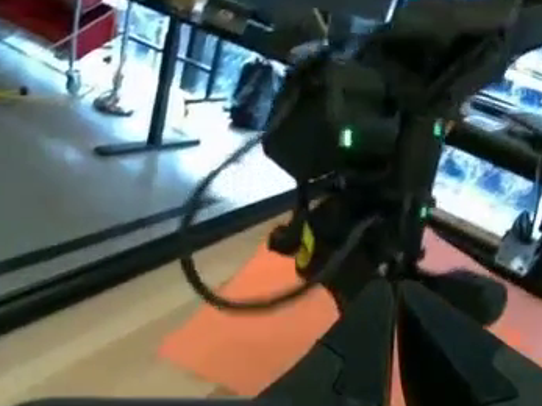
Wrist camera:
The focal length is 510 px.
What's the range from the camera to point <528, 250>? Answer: around 72.7cm
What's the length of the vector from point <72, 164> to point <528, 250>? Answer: around 227.6cm
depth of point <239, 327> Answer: around 45.8cm
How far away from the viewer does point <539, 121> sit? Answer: around 114.6cm
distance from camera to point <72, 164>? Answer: around 256.5cm
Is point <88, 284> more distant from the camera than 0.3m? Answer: yes
